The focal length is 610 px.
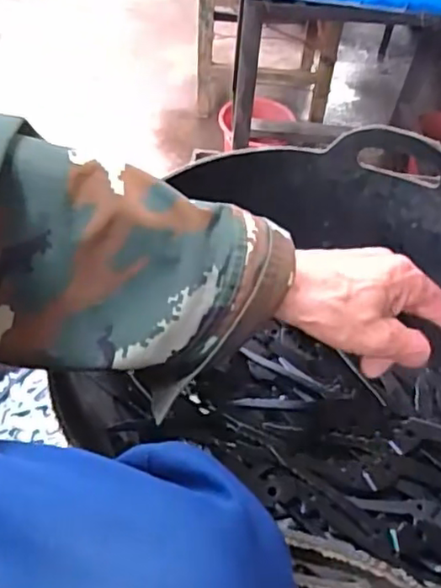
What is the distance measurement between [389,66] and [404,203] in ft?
6.338

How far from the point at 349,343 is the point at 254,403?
116 millimetres

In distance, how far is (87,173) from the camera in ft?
1.100

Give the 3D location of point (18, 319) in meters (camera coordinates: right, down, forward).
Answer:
(-0.110, 0.012, 0.339)

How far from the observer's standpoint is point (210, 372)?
0.495m

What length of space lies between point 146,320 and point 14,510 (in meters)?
0.132

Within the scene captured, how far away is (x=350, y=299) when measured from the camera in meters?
0.382

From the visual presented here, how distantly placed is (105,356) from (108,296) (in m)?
0.036

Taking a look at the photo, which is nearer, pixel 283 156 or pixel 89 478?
pixel 89 478

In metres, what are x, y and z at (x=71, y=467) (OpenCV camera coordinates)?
(-0.063, 0.073, 0.275)

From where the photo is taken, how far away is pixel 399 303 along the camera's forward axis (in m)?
0.398

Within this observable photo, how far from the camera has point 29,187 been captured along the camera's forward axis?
316 mm

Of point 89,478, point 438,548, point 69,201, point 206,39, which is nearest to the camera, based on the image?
point 89,478

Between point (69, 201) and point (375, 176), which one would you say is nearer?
point (69, 201)

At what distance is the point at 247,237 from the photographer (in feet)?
1.211

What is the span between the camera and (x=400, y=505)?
1.387 ft

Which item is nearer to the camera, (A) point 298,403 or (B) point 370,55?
(A) point 298,403

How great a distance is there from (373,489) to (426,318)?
12.0cm

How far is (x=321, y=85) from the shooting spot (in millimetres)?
1797

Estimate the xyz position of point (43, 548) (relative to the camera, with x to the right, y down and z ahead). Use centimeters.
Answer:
(-6.4, 9.0, 23.6)

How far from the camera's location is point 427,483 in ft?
1.429

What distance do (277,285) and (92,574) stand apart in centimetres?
18.7

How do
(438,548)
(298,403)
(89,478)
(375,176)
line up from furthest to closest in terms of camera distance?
(375,176)
(298,403)
(438,548)
(89,478)
